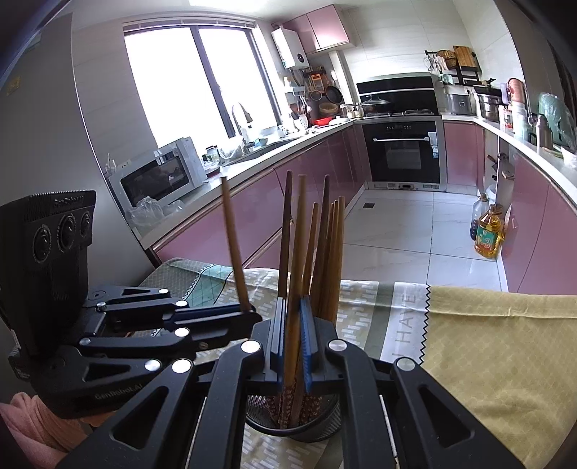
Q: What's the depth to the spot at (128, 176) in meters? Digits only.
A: 0.672
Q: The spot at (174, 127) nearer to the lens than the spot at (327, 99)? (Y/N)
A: Y
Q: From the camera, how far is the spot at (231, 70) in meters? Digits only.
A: 1.475
